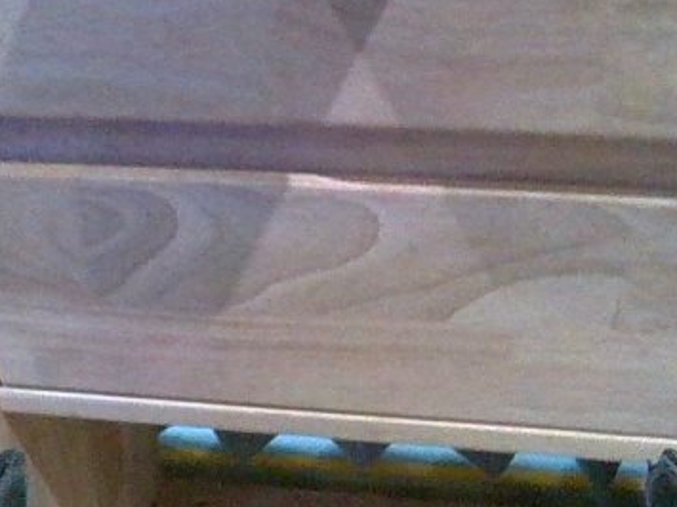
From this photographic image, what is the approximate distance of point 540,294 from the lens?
0.373 m

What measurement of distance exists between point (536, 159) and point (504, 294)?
6.7 cm

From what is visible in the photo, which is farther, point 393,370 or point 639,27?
point 393,370

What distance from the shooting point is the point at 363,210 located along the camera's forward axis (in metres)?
0.358

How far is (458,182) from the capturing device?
0.356 meters

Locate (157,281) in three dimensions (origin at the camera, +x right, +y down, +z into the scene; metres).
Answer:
(-0.093, 0.014, 0.383)

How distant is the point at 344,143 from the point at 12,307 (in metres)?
0.201

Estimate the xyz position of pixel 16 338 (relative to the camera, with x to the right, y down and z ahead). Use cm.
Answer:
(-17.9, 4.7, 40.7)

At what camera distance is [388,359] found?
0.396 m

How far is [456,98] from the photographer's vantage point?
332 mm

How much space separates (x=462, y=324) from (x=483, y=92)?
0.116m

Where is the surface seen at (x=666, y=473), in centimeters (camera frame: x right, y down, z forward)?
(4.2, 2.9, 10.0)

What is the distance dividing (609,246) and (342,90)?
0.466ft

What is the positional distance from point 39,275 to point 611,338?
29.2 cm

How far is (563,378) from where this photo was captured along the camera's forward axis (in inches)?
15.52

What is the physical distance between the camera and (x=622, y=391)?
1.299 feet

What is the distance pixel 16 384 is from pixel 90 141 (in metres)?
0.161

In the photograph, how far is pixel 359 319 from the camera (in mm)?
385

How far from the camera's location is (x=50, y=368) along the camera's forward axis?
16.37 inches
